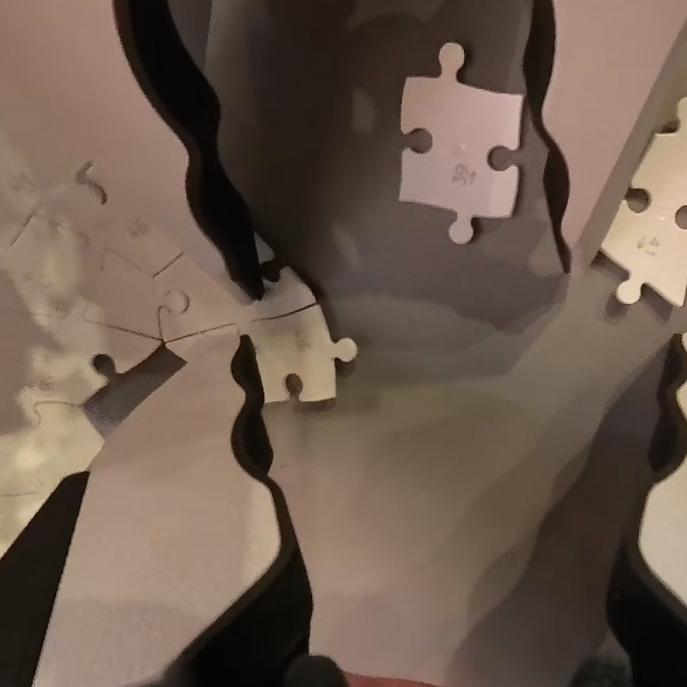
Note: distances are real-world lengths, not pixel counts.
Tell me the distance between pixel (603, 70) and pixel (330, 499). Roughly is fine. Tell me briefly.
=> Close to 5 inches.
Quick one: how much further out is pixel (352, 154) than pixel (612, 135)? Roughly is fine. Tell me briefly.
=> Just about 2 inches.
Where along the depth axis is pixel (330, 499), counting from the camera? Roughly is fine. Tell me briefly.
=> I'd estimate 6 inches.
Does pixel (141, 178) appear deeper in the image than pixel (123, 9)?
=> Yes.
